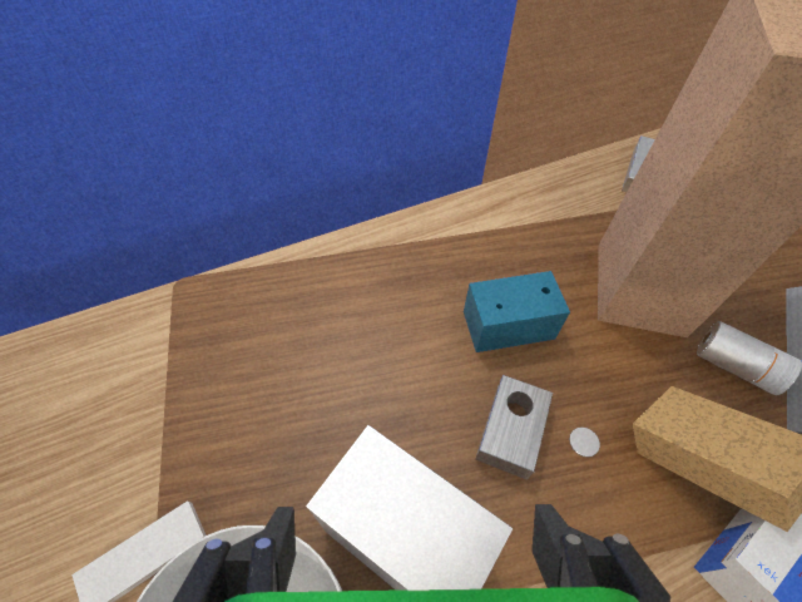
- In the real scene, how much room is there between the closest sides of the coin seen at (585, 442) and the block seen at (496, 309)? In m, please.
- 0.078 meters
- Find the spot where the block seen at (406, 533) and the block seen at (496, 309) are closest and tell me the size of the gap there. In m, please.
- 0.124 meters
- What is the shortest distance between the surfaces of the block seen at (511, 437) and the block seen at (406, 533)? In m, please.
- 0.047 meters
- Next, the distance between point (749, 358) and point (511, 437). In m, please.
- 0.201 meters
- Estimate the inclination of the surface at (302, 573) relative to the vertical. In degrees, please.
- 90 deg
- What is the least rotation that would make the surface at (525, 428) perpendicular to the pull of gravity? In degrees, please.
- 0 deg
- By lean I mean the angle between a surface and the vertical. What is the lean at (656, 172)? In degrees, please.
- 0 deg
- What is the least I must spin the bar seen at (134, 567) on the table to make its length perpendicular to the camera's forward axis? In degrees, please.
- 35 deg
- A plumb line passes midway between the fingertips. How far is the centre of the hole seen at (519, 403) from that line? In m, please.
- 0.137 meters
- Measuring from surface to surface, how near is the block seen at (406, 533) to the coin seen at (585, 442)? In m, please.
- 0.098 meters
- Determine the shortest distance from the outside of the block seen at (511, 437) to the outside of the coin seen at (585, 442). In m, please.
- 0.023 meters
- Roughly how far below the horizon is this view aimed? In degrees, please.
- 56 deg
